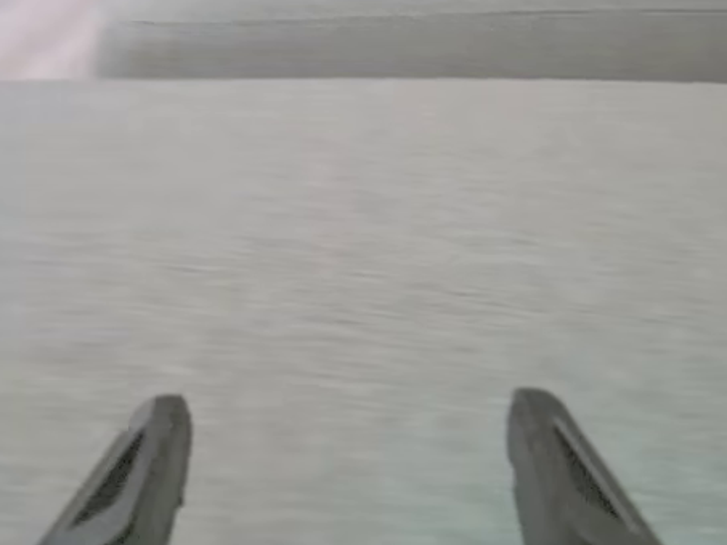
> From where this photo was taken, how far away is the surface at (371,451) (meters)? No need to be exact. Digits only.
0.16
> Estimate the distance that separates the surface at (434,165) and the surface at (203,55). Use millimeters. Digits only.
286
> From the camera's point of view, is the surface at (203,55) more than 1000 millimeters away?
no
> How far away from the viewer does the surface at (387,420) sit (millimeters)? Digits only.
166
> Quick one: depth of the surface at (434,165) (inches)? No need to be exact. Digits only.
10
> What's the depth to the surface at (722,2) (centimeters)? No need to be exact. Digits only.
46
